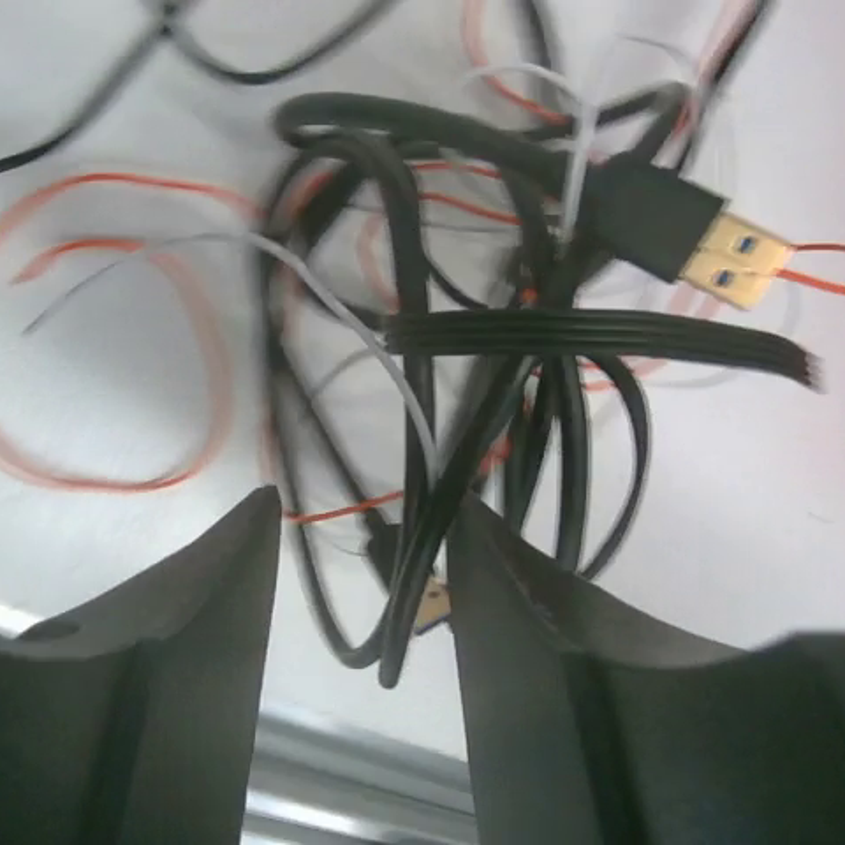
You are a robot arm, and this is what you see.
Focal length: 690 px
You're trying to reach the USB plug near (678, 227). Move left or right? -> Going by the photo, right.
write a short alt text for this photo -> A robot gripper reaches toward a tangle of black cables and thin red and grey wires on a white surface.
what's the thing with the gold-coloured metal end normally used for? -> It's a USB connector, normally used to plug a cable into a device for data or power.
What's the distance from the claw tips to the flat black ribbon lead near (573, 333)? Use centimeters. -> My estimate: 6.4 cm.
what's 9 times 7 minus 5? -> 58
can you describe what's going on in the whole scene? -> A messy bundle of cables lies on a pale surface, with thick black cords looped together and thin reddish and grey wires curling around them. Two dark gripper fingers come in from the bottom of the view, on either side of the lower part of the bundle.
